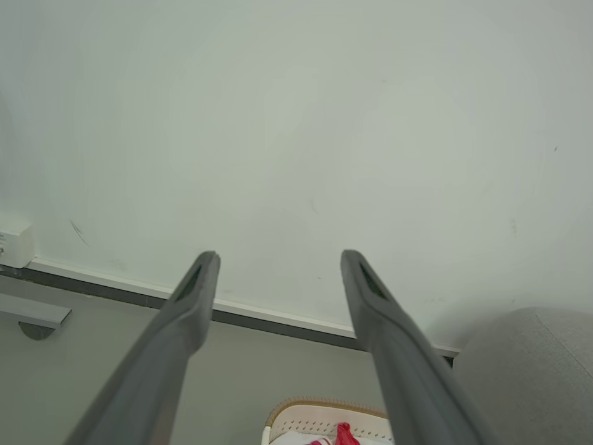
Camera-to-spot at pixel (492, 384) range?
59.0 cm or so.

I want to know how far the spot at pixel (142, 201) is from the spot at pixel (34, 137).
22.8 cm

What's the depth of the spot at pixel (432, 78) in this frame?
53.0 cm.

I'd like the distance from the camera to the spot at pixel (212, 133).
The spot at pixel (212, 133) sits about 54.8 cm away.

